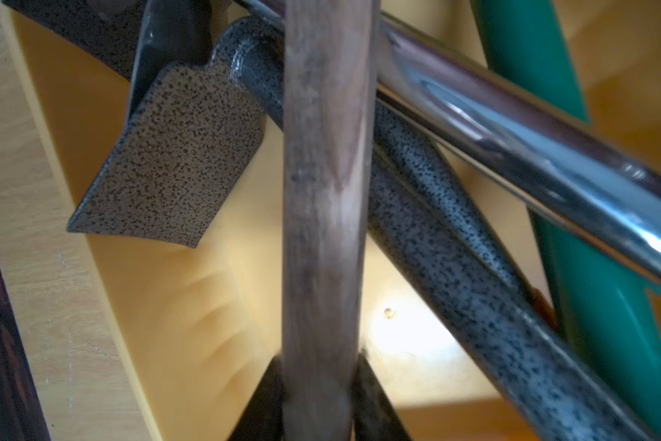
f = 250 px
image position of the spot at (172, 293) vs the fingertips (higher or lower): higher
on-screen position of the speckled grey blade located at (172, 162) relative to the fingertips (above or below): above
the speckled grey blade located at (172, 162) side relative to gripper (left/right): left
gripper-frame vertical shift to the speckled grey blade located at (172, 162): 2.3 inches up
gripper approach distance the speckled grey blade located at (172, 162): 2.3 inches
